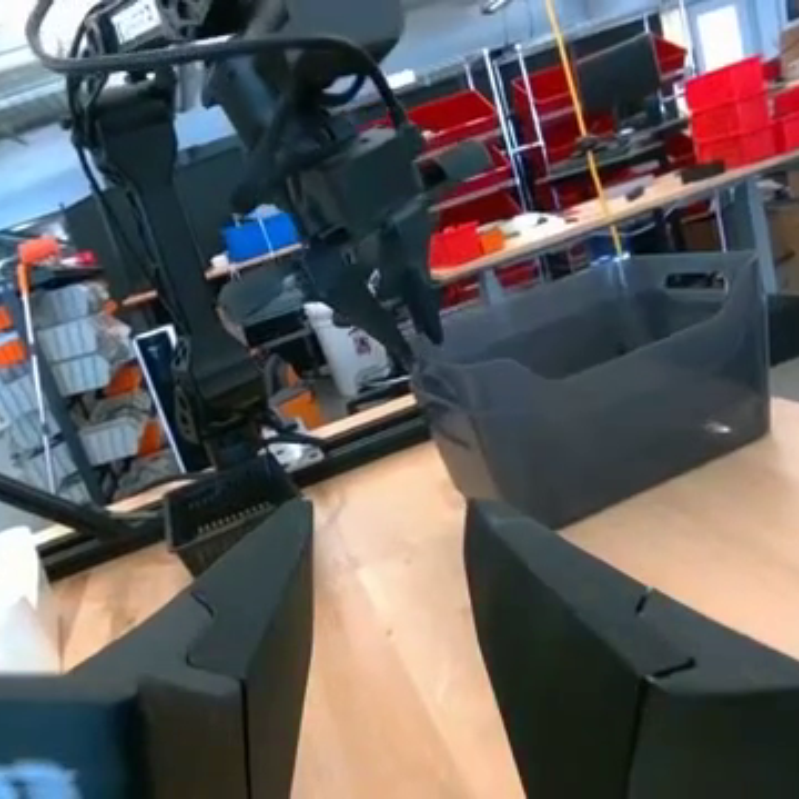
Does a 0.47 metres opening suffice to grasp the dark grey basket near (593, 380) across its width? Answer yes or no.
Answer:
yes
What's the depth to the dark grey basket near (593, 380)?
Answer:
Looks like 41.9 centimetres.
